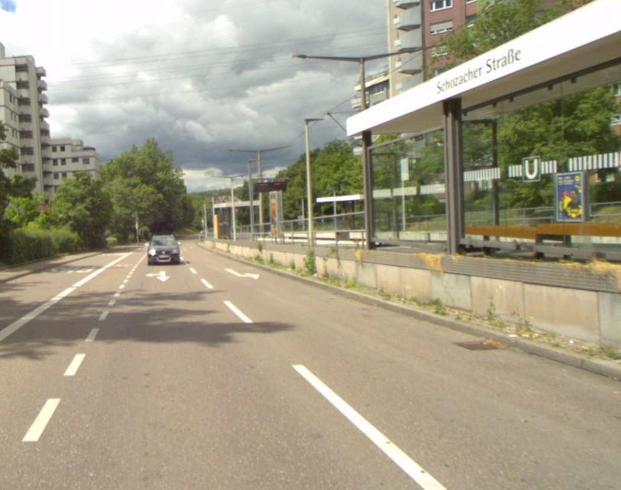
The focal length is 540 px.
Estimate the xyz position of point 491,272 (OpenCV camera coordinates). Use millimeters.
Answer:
(2361, 397, 8896)

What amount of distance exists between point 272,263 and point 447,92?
47.8ft

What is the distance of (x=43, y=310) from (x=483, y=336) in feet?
28.2

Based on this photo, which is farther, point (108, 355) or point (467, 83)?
point (467, 83)

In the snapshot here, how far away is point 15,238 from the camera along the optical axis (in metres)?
25.3

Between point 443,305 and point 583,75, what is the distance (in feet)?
13.1

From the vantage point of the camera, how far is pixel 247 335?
878cm

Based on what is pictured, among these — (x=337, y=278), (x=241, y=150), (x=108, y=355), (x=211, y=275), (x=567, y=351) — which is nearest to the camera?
(x=108, y=355)

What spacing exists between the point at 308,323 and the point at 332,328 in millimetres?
560

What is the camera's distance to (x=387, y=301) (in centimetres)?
1164

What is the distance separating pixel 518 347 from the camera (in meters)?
7.76

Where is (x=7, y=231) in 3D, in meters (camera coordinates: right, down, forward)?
(-15.74, -0.71, 25.11)

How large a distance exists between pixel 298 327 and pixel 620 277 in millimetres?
4282

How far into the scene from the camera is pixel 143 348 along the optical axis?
7.54 m

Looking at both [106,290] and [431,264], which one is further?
[106,290]

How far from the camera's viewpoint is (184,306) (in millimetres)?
11900

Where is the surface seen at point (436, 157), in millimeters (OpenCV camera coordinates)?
(10922, -8551, 58747)

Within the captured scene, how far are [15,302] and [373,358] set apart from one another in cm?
969

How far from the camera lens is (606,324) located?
7048mm

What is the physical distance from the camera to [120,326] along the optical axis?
9308mm

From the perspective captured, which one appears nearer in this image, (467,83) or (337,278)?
(467,83)

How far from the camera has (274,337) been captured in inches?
340

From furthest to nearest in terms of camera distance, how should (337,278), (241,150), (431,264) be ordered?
1. (241,150)
2. (337,278)
3. (431,264)
